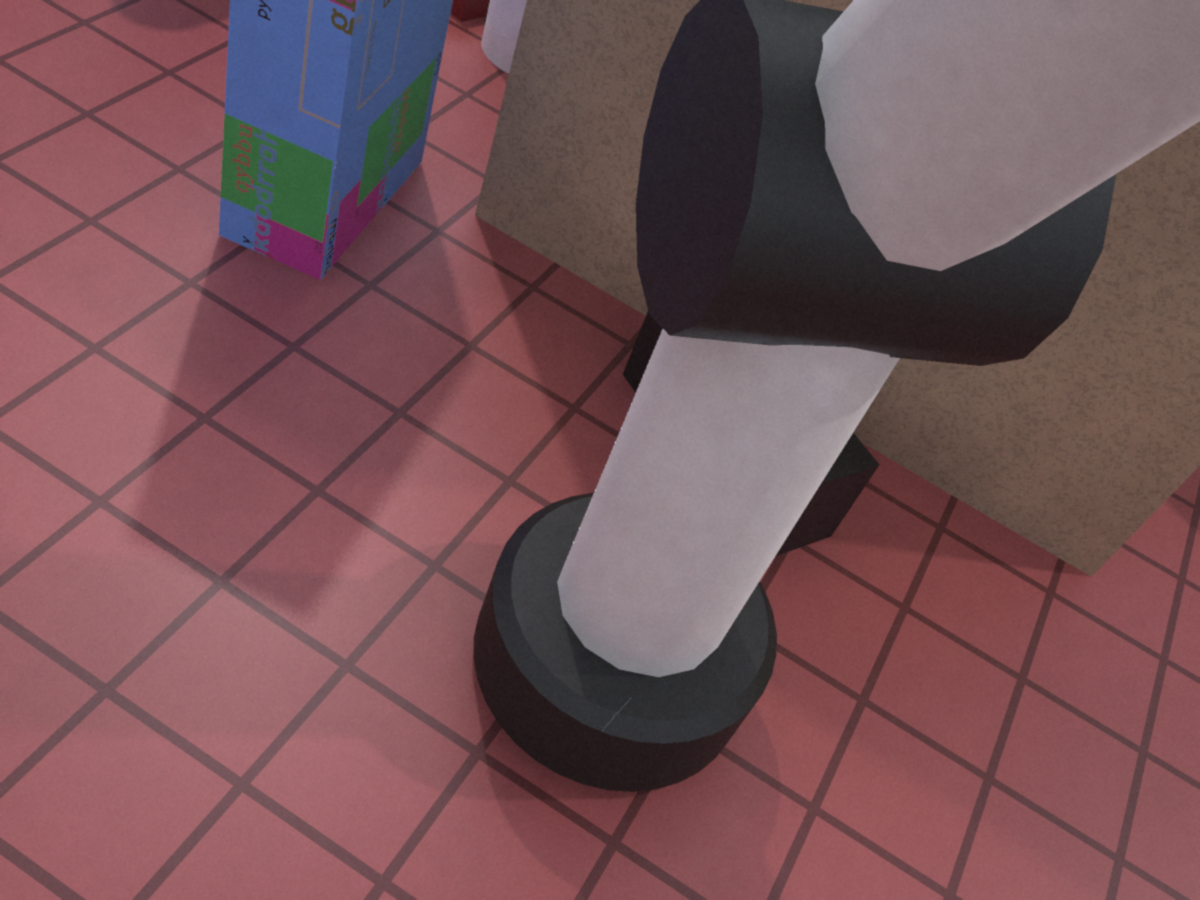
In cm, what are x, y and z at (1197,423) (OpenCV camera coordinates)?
(18.3, -0.8, 37.3)

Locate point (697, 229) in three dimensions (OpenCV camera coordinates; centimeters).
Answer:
(1.7, -3.8, 20.9)

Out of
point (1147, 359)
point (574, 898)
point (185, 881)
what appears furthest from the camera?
point (1147, 359)

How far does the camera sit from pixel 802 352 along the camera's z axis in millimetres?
224

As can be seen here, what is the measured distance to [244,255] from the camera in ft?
1.367

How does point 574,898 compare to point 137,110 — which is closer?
point 574,898

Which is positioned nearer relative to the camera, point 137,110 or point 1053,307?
point 1053,307

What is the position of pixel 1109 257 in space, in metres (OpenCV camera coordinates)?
(0.149, -0.056, 0.356)

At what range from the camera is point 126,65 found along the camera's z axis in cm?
46.7

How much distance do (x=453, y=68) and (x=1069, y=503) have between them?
1.017ft

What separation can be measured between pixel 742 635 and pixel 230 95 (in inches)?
8.95

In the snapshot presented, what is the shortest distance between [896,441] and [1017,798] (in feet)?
0.428

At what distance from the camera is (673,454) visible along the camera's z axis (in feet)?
0.832

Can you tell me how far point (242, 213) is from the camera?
1.340 feet

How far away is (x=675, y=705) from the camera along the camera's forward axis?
11.91 inches

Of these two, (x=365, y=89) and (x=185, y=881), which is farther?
(x=365, y=89)

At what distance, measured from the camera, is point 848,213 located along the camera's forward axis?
0.192 metres

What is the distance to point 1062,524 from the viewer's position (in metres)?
0.418

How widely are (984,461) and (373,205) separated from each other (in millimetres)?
234

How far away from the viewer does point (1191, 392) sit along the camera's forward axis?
368 millimetres

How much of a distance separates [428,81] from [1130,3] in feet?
1.104

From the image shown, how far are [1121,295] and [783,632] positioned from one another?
0.466 feet

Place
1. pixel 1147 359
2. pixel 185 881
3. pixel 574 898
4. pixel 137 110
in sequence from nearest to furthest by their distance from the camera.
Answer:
pixel 185 881 < pixel 574 898 < pixel 1147 359 < pixel 137 110
